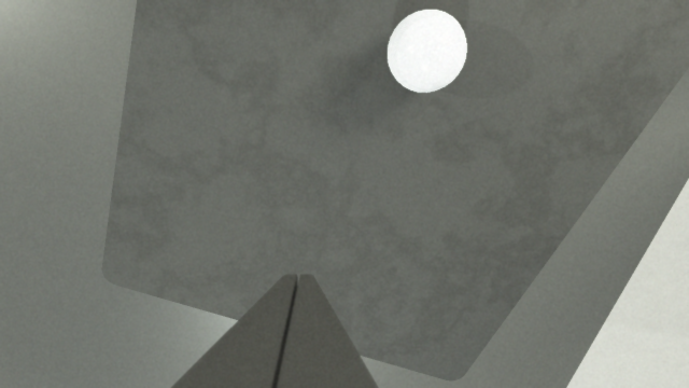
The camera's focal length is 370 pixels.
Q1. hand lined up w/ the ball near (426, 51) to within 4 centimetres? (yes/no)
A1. no

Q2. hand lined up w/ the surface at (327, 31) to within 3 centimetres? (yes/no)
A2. no

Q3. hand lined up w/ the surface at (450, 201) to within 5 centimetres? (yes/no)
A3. no

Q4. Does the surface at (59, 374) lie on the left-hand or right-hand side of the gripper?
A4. left

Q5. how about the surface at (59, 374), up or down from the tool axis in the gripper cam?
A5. down

